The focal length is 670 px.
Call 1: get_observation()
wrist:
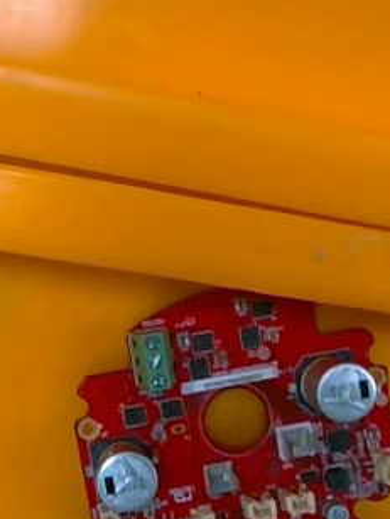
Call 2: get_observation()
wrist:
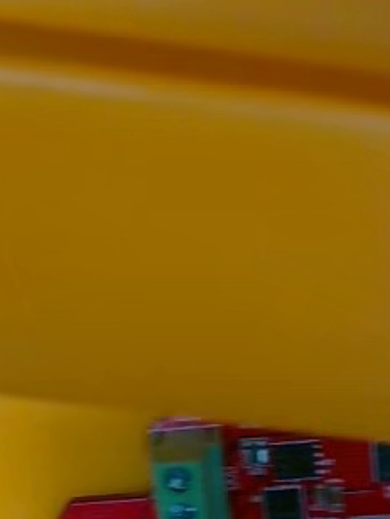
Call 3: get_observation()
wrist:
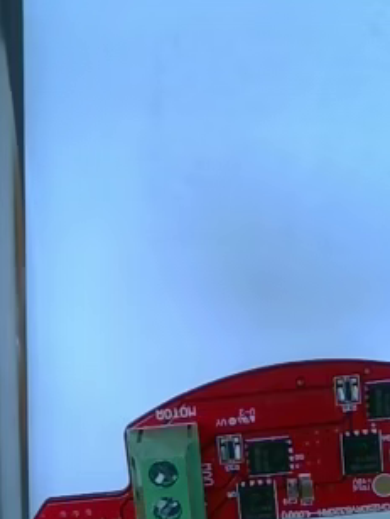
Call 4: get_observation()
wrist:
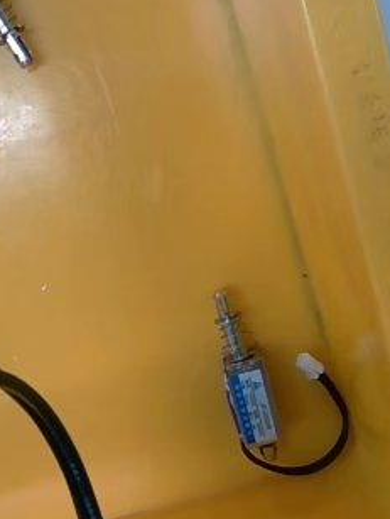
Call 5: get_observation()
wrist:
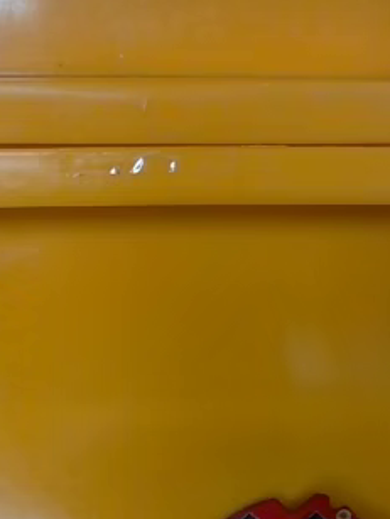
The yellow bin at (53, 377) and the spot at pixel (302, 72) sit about 14.2 centimeters from each other.
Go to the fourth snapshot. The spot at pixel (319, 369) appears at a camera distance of 22.3 centimeters.
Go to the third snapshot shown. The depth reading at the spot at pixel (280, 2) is 16.3 centimeters.
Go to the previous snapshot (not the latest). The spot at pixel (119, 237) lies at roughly 22.1 centimeters from the camera.
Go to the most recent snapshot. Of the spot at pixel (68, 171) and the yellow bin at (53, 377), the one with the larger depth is the yellow bin at (53, 377).
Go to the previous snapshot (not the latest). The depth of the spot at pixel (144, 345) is 22.7 centimeters.
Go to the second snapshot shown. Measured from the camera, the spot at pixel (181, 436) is 9.6 centimeters away.
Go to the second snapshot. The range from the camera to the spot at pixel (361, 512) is 10.1 centimeters.
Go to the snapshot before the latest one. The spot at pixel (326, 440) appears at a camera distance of 23.4 centimeters.
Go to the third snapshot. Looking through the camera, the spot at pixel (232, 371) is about 15.9 centimeters away.
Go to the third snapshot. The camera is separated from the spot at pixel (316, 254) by 17.5 centimeters.
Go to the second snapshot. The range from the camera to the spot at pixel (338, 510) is 10.0 centimeters.
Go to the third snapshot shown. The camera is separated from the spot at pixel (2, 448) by 16.4 centimeters.
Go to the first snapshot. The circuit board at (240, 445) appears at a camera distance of 19.4 centimeters.
